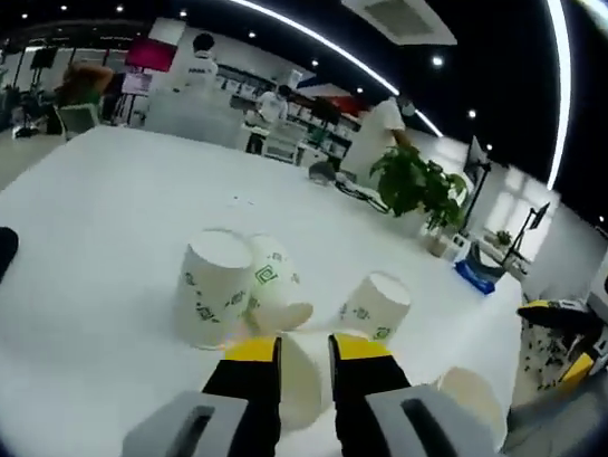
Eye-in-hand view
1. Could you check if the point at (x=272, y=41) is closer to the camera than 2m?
no
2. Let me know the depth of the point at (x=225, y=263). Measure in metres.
around 0.147m
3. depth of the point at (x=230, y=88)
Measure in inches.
around 164.8in
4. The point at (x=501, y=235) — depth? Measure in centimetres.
around 310.9cm
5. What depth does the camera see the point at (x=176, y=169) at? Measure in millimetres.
around 499mm
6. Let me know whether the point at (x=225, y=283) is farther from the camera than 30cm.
no
